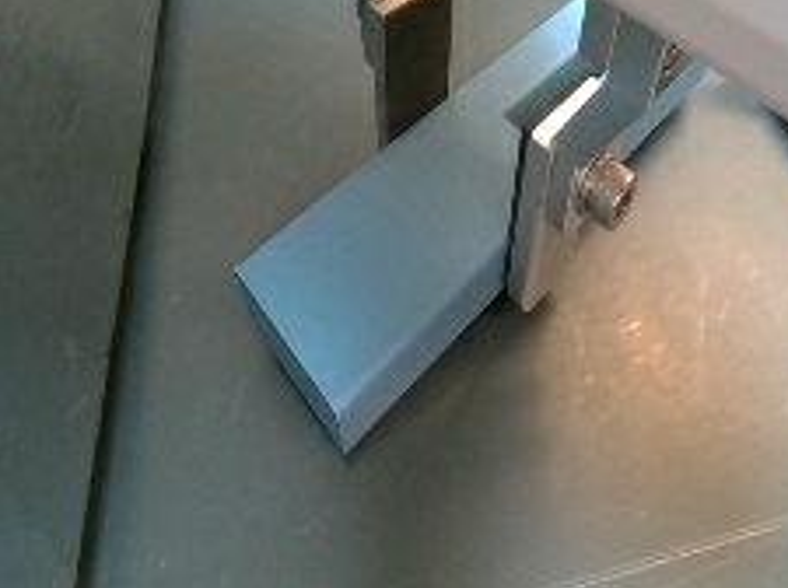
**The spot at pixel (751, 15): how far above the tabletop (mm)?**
89

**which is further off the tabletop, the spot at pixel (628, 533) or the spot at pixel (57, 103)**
spot at pixel (57, 103)

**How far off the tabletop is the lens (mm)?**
117

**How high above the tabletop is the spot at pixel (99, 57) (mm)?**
18

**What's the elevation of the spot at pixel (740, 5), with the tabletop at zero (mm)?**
89

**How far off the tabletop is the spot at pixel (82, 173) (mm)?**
17

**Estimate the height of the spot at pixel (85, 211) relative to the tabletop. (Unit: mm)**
15

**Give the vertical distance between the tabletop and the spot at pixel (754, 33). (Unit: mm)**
88

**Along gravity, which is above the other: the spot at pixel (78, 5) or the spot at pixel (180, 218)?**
spot at pixel (78, 5)

